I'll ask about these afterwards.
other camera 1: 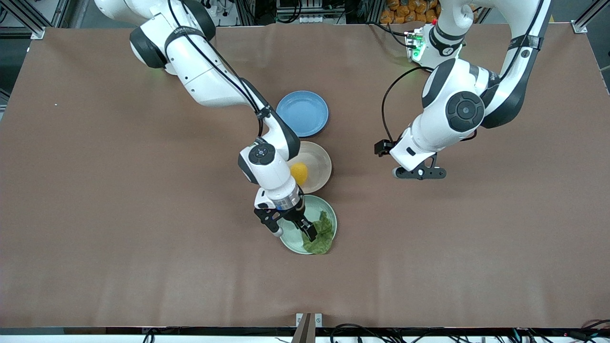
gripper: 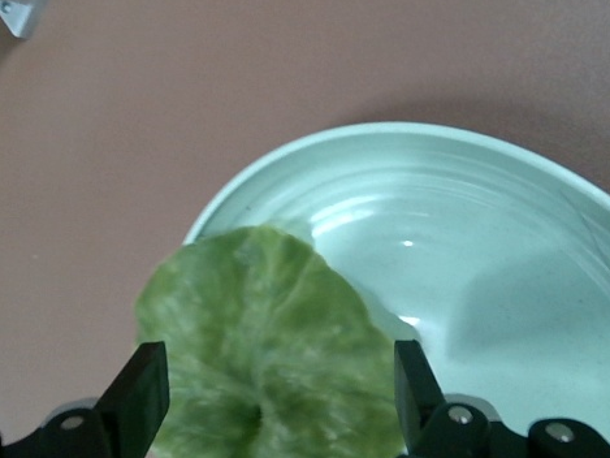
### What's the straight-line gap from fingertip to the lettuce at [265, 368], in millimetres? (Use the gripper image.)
18 mm

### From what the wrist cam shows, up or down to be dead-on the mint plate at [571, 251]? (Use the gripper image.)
up

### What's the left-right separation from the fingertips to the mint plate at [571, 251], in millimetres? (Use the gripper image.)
right by 84 mm

